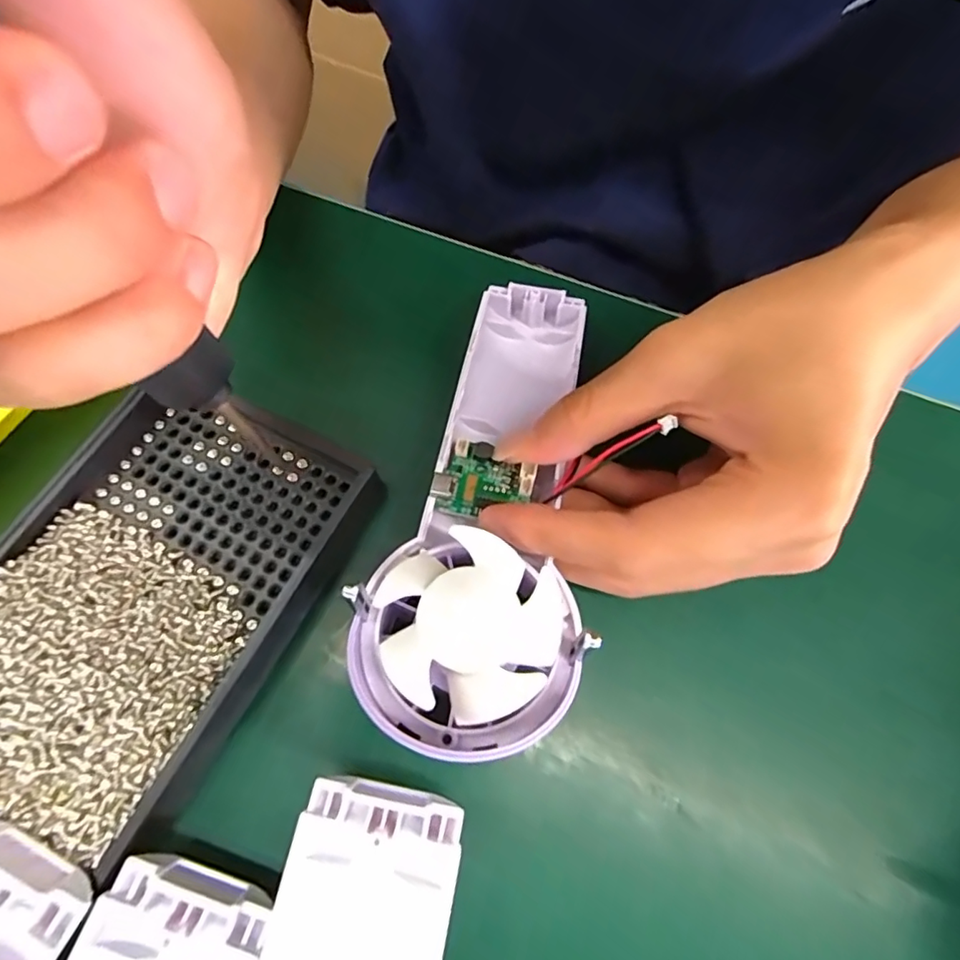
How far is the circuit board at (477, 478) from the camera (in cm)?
17.3
